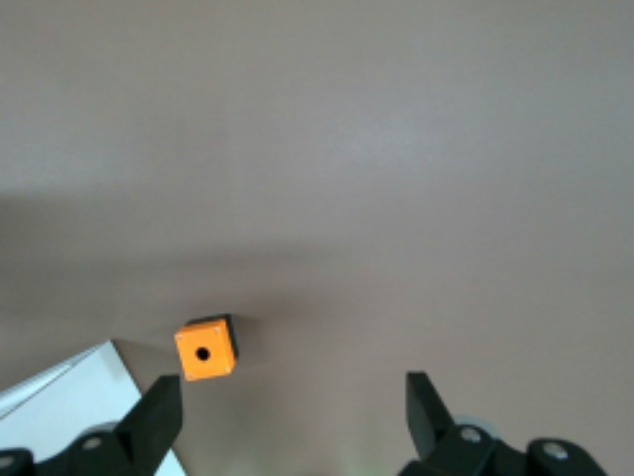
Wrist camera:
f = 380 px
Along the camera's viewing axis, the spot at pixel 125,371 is 646 mm out.
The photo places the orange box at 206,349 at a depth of 598 mm.
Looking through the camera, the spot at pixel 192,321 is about 637 mm away.
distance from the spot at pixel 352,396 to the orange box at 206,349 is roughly 260 mm
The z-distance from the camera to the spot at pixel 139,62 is 588 mm.
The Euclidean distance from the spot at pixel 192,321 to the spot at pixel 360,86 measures 464 mm.
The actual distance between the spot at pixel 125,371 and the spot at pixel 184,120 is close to 430 mm.
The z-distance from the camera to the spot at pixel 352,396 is 659 mm.
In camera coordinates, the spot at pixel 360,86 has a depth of 586 mm.
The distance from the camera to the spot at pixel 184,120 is 599 mm.
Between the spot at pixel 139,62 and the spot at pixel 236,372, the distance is 523 mm.
